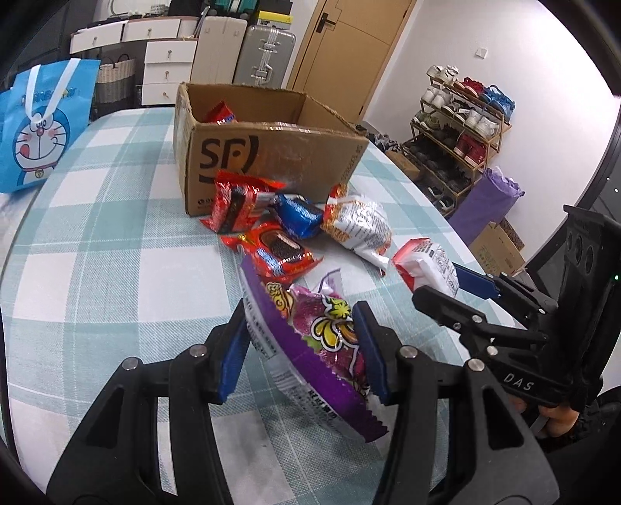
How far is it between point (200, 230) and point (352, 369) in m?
0.227

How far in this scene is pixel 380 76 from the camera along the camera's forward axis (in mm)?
2164

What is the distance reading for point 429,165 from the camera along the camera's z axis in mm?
1675

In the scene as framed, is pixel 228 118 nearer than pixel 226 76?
Yes

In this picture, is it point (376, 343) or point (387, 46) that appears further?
point (387, 46)

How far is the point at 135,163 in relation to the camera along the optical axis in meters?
0.297

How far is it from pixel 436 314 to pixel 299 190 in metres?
0.234

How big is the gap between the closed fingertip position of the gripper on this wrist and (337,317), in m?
0.024

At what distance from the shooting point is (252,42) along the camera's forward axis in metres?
1.174

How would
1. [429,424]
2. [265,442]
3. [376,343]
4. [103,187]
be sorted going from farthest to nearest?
[103,187] > [265,442] > [376,343] > [429,424]

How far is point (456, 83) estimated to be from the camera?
47.75 inches

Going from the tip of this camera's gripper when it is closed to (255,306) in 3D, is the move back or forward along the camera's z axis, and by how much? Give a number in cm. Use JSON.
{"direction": "back", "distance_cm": 3.7}

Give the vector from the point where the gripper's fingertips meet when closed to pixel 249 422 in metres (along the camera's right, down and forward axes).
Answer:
(-0.042, 0.104, 0.013)

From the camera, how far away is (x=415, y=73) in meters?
1.844

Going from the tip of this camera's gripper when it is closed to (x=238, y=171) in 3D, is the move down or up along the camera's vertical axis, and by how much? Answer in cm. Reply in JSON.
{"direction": "up", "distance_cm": 11.3}

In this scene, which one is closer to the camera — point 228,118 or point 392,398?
point 392,398

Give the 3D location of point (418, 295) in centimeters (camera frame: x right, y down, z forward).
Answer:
(7.7, 3.5, 14.5)

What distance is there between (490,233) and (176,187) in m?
1.660

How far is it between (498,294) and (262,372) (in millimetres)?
210

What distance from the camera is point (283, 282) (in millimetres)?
223

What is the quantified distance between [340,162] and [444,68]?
1960 millimetres

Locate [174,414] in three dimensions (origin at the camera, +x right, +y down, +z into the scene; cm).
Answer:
(-3.5, 4.6, 4.6)

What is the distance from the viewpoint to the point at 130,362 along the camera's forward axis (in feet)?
0.200

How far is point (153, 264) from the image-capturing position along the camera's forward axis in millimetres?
208

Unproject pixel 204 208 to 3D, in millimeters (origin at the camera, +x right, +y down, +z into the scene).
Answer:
(-117, -42, 263)

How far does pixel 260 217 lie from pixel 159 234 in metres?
0.123

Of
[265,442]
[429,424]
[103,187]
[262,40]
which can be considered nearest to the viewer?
[429,424]
